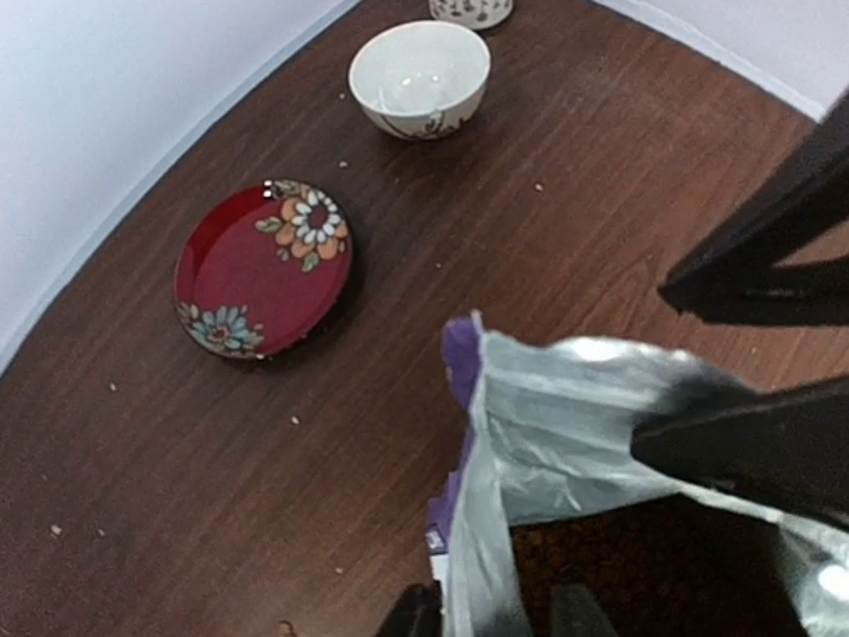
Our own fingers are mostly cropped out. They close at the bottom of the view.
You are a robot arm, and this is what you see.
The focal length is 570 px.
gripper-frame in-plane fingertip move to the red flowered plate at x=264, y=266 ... 19 centimeters to the left, 5 centimeters down.
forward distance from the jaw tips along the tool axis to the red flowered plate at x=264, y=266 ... 35 centimeters.
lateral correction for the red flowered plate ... 19 centimeters to the left.
